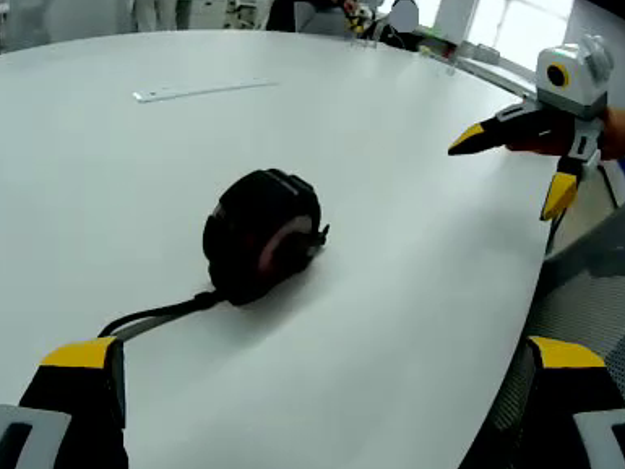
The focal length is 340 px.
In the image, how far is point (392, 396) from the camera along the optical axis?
0.217m

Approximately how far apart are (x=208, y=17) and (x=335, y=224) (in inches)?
137.19

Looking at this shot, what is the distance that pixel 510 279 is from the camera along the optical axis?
13.04 inches

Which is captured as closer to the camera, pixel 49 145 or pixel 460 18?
pixel 49 145

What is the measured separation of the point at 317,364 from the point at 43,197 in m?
0.313

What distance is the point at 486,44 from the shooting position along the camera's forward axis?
14.418ft

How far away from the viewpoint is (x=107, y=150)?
1.176ft

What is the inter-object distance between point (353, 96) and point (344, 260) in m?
0.534

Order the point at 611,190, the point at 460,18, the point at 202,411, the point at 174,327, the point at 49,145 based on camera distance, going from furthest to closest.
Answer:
the point at 460,18, the point at 611,190, the point at 49,145, the point at 174,327, the point at 202,411

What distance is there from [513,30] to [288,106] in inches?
217.96

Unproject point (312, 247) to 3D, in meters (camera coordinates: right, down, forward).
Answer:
(0.000, 0.010, 0.275)

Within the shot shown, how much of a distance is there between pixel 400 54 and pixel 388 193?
1483mm

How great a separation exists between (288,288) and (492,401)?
189mm

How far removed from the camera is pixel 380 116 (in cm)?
65.8

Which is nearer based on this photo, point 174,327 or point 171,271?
point 174,327

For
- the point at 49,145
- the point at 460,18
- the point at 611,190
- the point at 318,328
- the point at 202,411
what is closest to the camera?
the point at 202,411

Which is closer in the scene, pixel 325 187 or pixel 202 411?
pixel 202 411

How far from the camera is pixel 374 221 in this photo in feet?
1.201

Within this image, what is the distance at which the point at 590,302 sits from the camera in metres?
0.277

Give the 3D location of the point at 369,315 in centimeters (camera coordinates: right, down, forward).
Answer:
(4.5, 6.6, 26.8)

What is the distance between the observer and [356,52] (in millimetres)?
1241

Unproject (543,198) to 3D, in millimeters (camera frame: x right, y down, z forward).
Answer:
(427, -54, 531)

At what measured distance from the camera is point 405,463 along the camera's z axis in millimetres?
179
